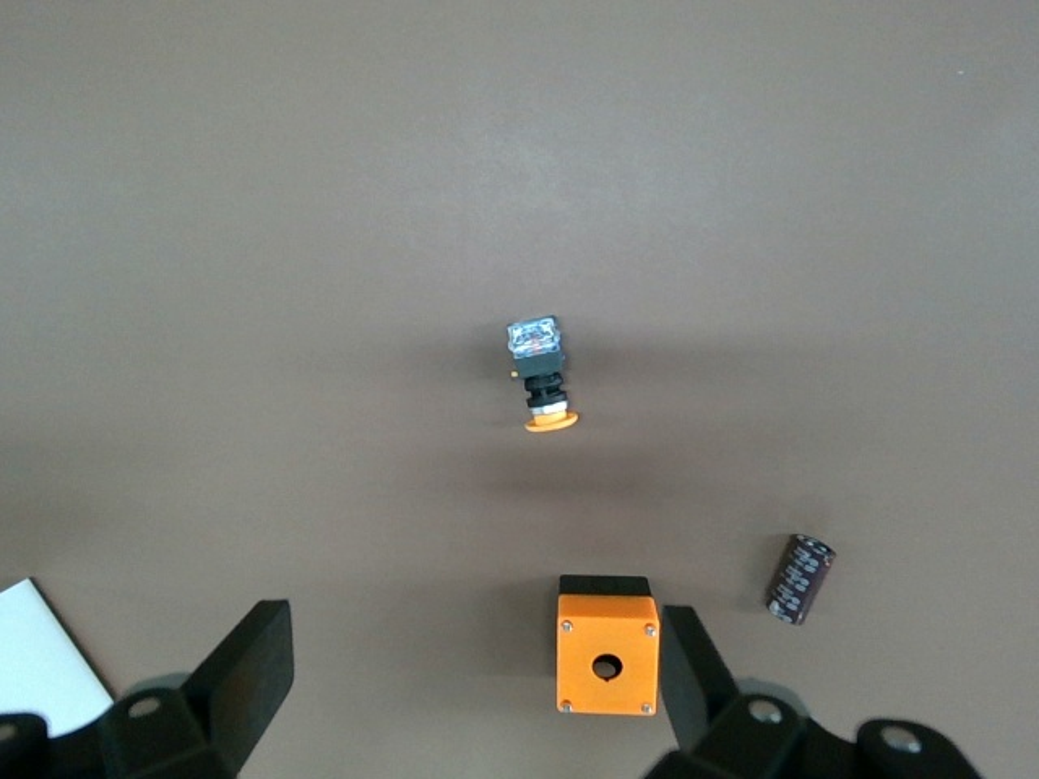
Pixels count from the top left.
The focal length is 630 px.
The length of the dark cylinder is what? (in cm)
~6.5 centimeters
The box at x=607, y=654 to the dark cylinder at x=801, y=578, how far? (in cm)
~15.5 centimeters
Estimate how far from the lens the yellow-capped button is. (in cm)
~44.7 centimeters
